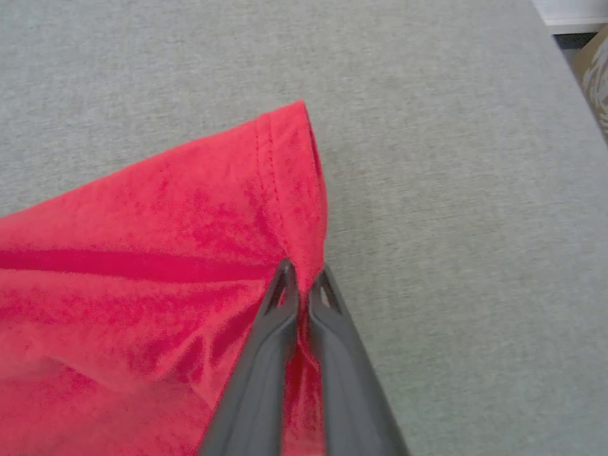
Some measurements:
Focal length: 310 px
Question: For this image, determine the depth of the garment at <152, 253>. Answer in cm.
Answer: 12.1 centimetres

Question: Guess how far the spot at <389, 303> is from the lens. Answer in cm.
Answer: 14.3 centimetres

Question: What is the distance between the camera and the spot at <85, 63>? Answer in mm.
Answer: 163 millimetres

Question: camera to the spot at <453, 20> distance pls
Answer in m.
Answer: 0.192 metres

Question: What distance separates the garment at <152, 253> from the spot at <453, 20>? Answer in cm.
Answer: 21.9 centimetres

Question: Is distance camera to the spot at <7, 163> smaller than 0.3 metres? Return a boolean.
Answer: True

